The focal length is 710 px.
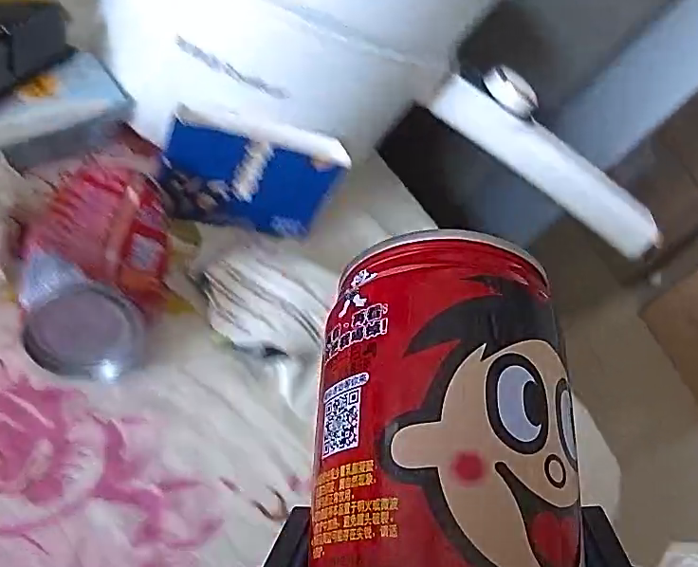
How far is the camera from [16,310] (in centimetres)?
24.4

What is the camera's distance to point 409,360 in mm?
92

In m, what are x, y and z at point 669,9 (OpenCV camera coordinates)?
(0.245, -0.234, 0.413)

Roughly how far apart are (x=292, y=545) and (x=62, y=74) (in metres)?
0.295

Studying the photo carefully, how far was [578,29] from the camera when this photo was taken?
468mm

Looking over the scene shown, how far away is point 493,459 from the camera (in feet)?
0.269

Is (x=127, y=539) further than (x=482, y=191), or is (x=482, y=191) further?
(x=482, y=191)

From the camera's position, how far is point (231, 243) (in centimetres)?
33.8

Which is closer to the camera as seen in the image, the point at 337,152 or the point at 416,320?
the point at 416,320

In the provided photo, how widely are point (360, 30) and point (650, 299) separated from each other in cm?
147.4

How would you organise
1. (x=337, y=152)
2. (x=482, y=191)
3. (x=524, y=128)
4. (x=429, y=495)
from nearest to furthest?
(x=429, y=495) < (x=337, y=152) < (x=524, y=128) < (x=482, y=191)

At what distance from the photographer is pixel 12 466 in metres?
0.203

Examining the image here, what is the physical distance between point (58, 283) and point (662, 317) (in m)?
1.592

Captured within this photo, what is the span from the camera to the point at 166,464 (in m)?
0.240

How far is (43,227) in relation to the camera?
0.769ft

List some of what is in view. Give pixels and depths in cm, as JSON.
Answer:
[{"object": "upright red can", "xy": [450, 463], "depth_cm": 8.2}]

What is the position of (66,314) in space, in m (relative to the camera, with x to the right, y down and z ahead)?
(-0.109, 0.008, 0.218)

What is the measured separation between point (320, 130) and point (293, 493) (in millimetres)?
196
